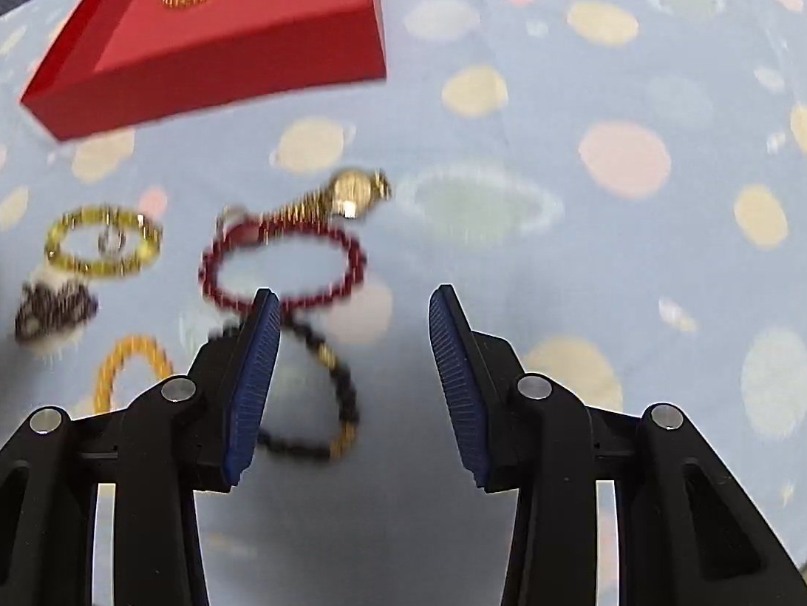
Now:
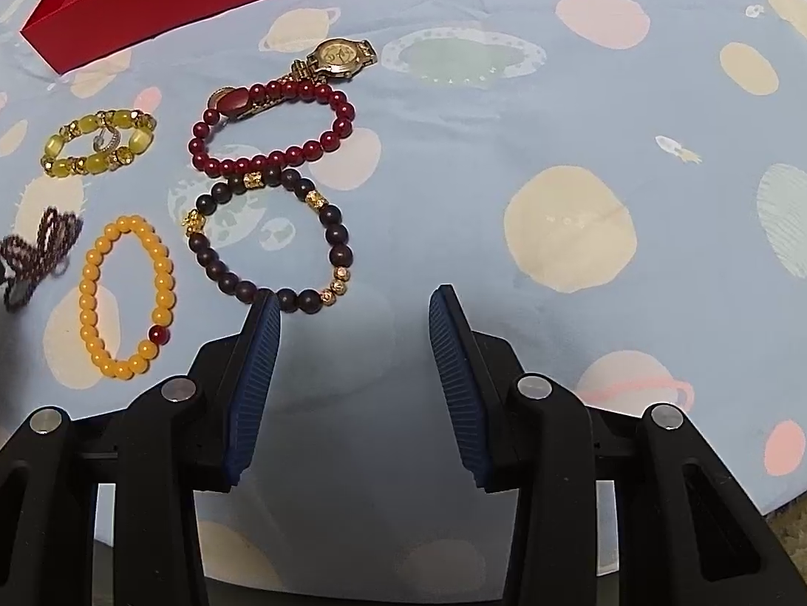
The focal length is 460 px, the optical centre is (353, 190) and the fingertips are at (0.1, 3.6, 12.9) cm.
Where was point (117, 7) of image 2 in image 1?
[118, 89]
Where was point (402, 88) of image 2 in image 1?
[416, 239]
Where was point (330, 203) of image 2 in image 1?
[341, 362]
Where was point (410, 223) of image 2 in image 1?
[416, 388]
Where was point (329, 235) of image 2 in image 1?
[339, 395]
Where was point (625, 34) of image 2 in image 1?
[646, 180]
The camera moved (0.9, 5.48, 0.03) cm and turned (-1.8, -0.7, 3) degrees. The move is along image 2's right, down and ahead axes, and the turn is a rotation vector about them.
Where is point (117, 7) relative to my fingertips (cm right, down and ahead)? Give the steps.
Match in image 1: (118, 89)
Lens distortion: too large to triangulate
Estimated depth ≈ 24.3 cm
Right of the camera ≈ -14.8 cm
Down from the camera ≈ -11.4 cm
Offset = (right, down, depth) − fingertips = (-14.8, -11.4, 24.3) − (0.1, 3.6, 12.9) = (-14.9, -15.0, 11.4) cm
Between the fingers? no
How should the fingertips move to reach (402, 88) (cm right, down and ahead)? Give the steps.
Match in image 1: (416, 239)
Lens distortion: small
Without the rotation = (416, 239) rotated by (1.8, 0.7, -3) degrees = (424, 221)
Disparity in y = 221 − 88 = 133 px
Pixels from centre = 221 − 190 = 31 px
Depth = (focal length × move down − pixels from centre × move ahead) ÷ disparity = (460 × 5.48 − 31 × 0.03) ÷ 133 = (2520.8 − 0.93) ÷ 133 = 2519.87 ÷ 133 = 18.9 cm
Right of the camera = (x − centre x) × depth ÷ focal length = (402 − 353) × 18.9 ÷ 460 = 2.0 cm
Down from the camera = (y − centre y) × depth ÷ focal length = (88 − 190) × 18.9 ÷ 460 = -4.2 cm
Offset = (right, down, depth) − fingertips = (2.0, -4.2, 18.9) − (0.1, 3.6, 12.9) = (1.9, -7.8, 6.0) cm
Between the fingers? no
